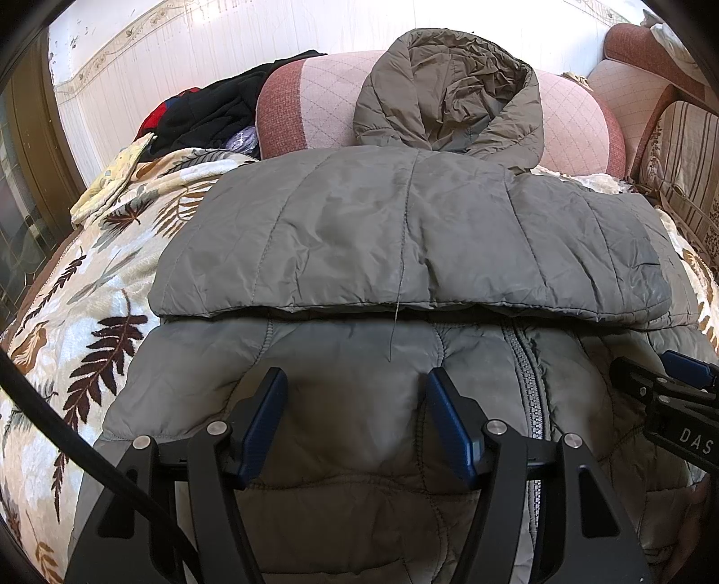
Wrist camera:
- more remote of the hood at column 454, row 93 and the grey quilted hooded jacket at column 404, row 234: the hood
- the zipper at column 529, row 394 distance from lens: 0.115 m
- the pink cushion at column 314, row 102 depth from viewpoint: 0.369 m
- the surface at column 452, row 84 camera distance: 0.296 m
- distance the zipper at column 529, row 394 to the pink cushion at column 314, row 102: 0.481 m
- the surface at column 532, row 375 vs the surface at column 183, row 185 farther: the surface at column 183, row 185
